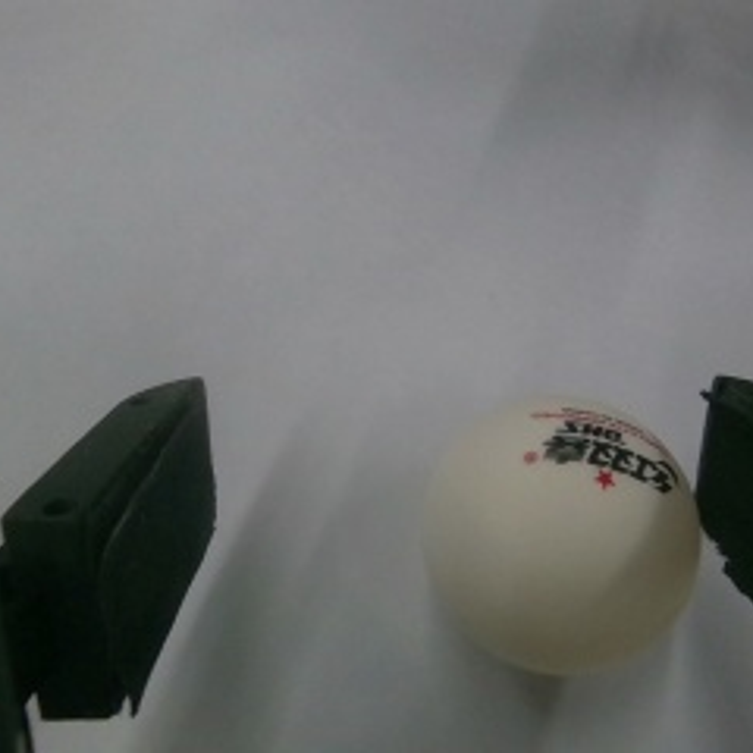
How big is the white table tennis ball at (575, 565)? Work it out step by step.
Real size ≈ 3.6 cm
Opposite edges: (499, 412), (620, 654)
Apparent size = √((620 − 499)² + (654 − 412)²) = 271 px
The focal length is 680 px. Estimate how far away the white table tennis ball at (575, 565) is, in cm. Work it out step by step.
Distance from the camera = focal length × real size ÷ apparent size = 680 × 3.6 ÷ 271 = 9.0 cm
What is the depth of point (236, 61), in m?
0.203
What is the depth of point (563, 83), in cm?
21.2
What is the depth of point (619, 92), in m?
0.212
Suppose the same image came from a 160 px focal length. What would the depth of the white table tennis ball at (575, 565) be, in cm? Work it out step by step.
Distance from the camera = focal length × real size ÷ apparent size = 160 × 3.6 ÷ 271 = 2.1 cm
